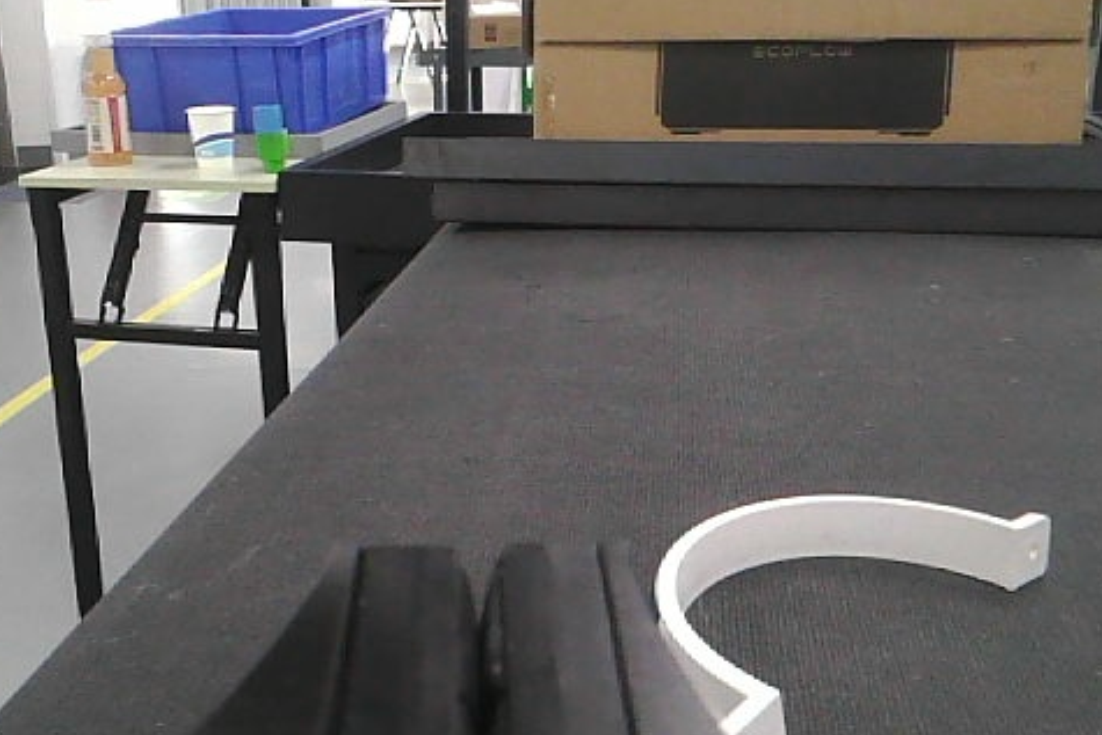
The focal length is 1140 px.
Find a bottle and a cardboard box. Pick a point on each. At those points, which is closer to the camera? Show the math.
Bottle: pixel (105, 96), depth ≈ 179.5 cm
Cardboard box: pixel (864, 10), depth ≈ 104.1 cm
Depths: 104.1 < 179.5
Closer: cardboard box
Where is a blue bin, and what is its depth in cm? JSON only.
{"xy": [312, 61], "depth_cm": 198.2}
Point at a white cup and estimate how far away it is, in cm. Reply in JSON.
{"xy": [209, 124], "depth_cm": 185.2}
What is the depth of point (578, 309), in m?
0.844
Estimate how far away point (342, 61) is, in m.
2.124
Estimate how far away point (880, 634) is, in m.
0.422
